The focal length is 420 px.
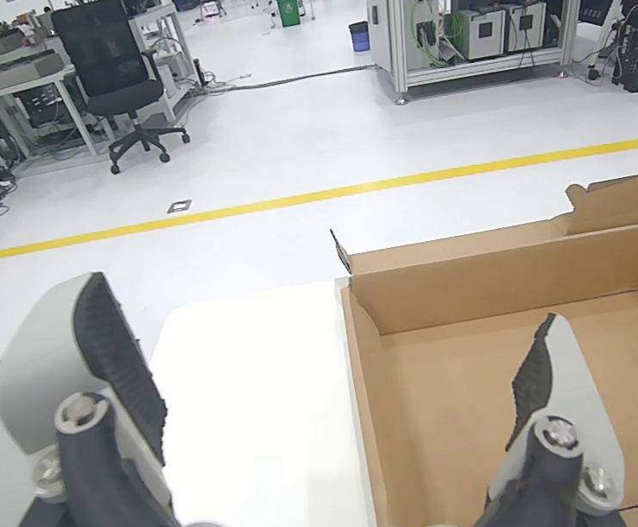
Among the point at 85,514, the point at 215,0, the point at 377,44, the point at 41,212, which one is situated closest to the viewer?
the point at 85,514

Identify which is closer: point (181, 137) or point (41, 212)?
point (41, 212)

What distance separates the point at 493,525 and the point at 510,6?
11.831 ft

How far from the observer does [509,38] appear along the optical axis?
9.701 feet

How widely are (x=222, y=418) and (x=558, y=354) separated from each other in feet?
1.071

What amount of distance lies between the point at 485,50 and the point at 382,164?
1405 millimetres

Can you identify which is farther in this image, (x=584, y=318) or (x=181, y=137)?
(x=181, y=137)

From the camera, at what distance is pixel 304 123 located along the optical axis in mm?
3049

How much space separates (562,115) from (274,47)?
11.702ft

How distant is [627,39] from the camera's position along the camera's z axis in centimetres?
260.6

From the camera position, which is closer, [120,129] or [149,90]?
[149,90]

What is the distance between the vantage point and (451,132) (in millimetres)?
2530

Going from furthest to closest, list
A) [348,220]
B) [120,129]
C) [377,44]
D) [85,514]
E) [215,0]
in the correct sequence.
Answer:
1. [215,0]
2. [120,129]
3. [377,44]
4. [348,220]
5. [85,514]

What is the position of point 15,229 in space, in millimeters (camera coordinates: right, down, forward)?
(-1950, -222, 2618)

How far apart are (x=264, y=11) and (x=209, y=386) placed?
22.717 feet

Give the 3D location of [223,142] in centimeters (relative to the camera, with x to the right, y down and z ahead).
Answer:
(-69.4, -87.7, 305.4)

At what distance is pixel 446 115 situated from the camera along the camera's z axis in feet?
8.984

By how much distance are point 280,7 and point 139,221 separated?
465.1cm

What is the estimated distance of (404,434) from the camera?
309mm

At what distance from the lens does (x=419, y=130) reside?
2.629 meters

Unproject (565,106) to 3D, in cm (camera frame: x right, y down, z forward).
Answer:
(153.1, -97.4, 255.8)

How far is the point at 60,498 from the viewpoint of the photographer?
73 millimetres

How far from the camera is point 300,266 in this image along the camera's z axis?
5.795 ft
